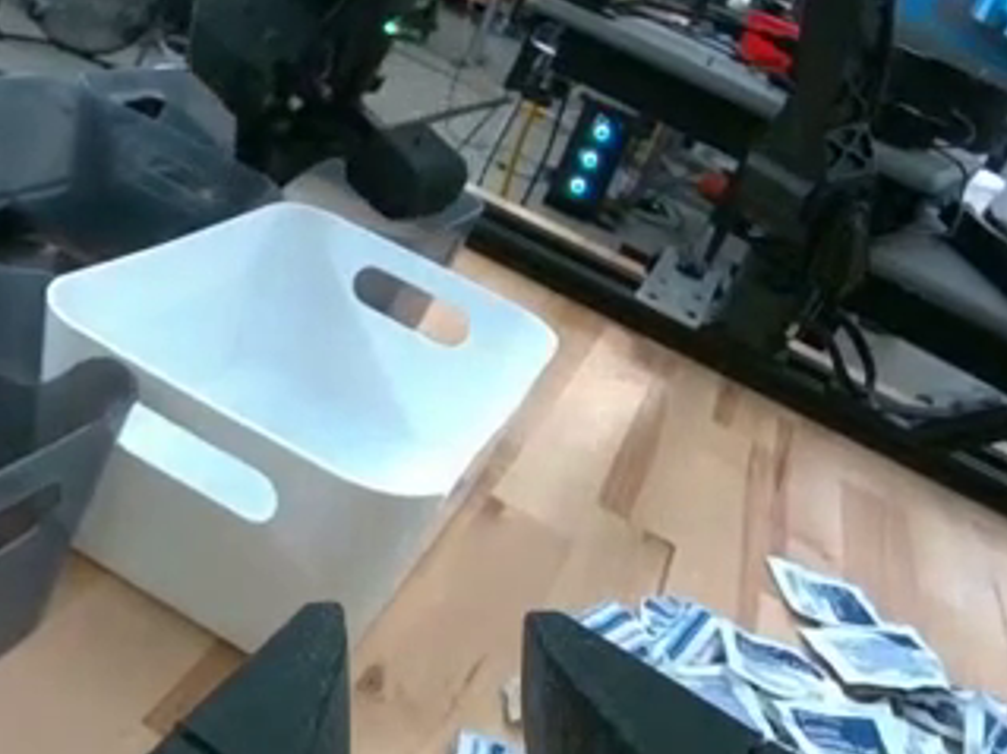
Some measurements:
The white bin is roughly 0.140 metres across.
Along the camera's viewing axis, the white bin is 0.298 metres out.
